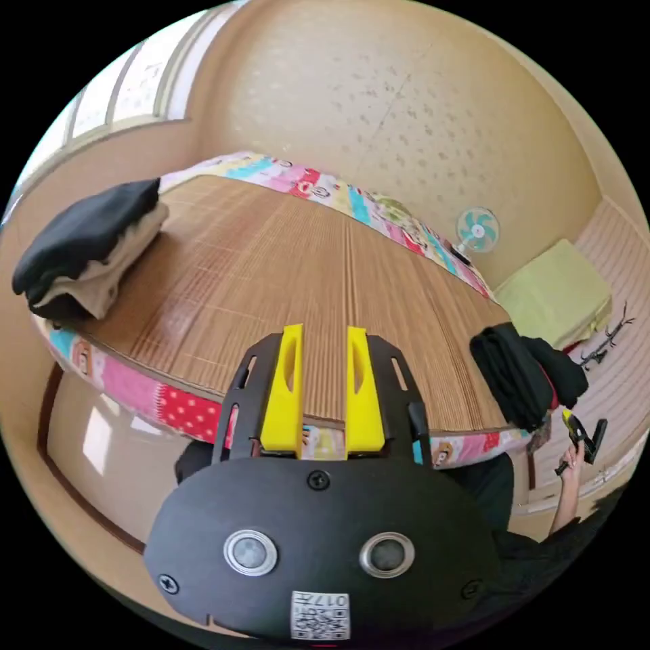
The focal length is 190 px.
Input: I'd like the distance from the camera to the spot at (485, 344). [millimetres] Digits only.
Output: 517
